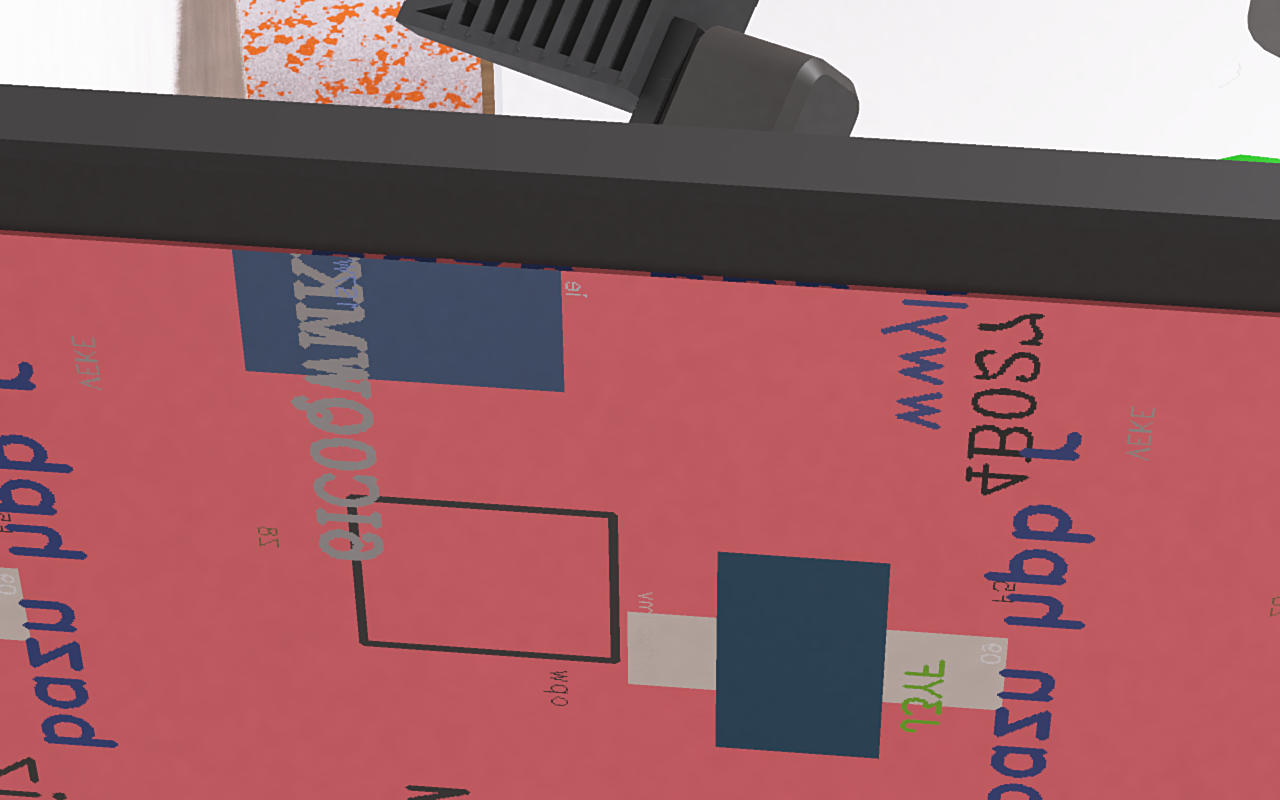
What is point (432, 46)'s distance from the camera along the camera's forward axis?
2.326 metres

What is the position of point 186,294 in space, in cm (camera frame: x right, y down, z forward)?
(-3.6, -0.8, 32.8)

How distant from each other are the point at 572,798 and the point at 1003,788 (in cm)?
3.8

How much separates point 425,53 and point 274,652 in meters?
1.975

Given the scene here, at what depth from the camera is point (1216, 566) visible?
34.0 cm

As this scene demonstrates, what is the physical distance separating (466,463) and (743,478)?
0.074 feet

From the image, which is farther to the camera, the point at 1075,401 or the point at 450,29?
the point at 450,29

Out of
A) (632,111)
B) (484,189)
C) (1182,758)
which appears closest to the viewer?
(484,189)

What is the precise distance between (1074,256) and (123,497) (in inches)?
3.30

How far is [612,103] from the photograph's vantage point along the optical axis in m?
0.816

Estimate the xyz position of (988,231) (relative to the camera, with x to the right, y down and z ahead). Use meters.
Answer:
(0.026, -0.013, 0.315)

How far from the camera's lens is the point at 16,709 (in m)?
0.370

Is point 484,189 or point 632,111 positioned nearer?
point 484,189

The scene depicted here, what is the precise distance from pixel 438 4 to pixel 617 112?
0.629 feet

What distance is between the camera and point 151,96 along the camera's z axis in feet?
1.056

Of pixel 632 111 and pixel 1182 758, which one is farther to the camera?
pixel 632 111

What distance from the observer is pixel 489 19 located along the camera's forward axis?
2.680 ft

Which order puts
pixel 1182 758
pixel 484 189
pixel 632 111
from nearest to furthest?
pixel 484 189
pixel 1182 758
pixel 632 111

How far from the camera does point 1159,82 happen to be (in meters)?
1.020

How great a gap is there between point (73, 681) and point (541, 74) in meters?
0.461

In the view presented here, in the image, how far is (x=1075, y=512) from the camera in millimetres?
337

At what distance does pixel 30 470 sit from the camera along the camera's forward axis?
13.61 inches

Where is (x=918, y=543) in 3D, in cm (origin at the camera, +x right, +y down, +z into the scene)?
(2.3, 1.2, 34.2)
